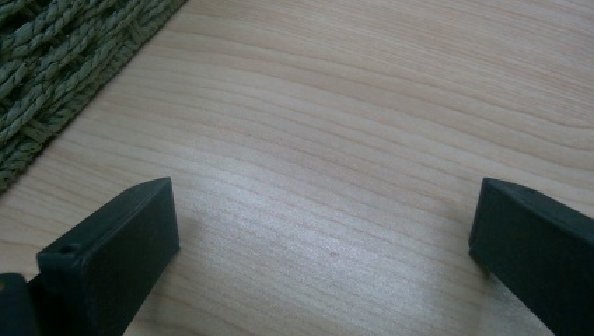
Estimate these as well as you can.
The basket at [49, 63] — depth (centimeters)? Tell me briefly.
Maybe 10.1 centimetres.
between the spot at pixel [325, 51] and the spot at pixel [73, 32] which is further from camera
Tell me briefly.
The spot at pixel [325, 51] is further away.
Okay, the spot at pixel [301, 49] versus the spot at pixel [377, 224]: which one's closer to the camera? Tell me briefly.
That's the spot at pixel [377, 224].
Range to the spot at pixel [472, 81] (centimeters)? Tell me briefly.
That's 12.7 centimetres.
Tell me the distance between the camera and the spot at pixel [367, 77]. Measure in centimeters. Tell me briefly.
Roughly 12.8 centimetres from the viewpoint.
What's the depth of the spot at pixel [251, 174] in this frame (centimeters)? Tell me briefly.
Around 10.8 centimetres.
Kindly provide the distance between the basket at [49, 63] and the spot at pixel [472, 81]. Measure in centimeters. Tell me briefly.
The distance is about 15.9 centimetres.
